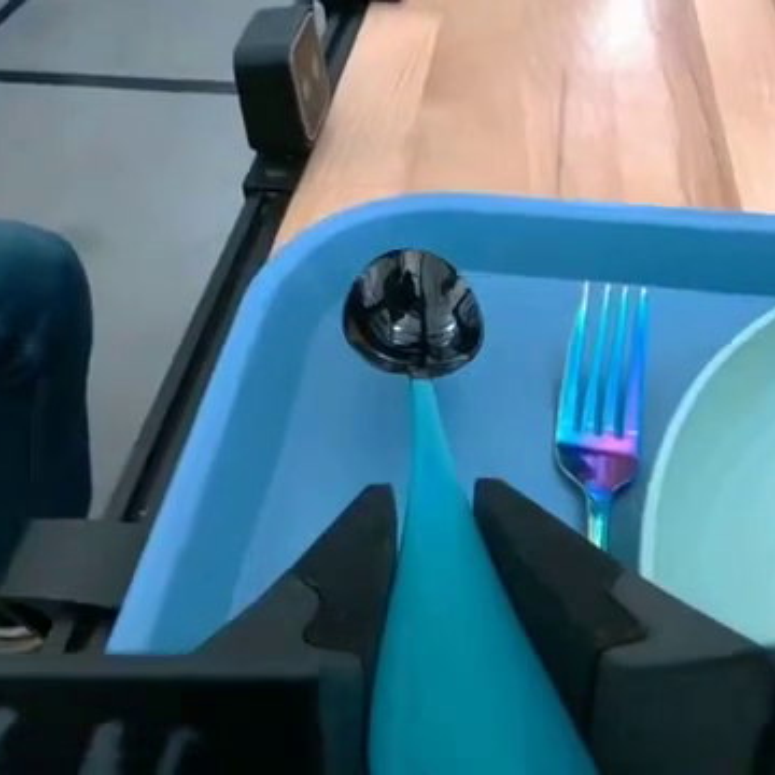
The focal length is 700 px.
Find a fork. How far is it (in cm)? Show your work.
Location: (599, 416)
Edge pixels: (559, 413), (640, 418)
Span in pixels = √((640 − 559)² + (418 − 413)²) = 81 px
Physical span ≈ 2.4 cm
Distance = focal length × physical span / span in pixels = 700 × 2.4 / 81 = 20.7 cm
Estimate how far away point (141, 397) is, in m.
1.188
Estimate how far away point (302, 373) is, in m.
0.241
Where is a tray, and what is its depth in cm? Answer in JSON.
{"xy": [302, 420], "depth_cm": 22.9}
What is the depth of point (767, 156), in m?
0.305
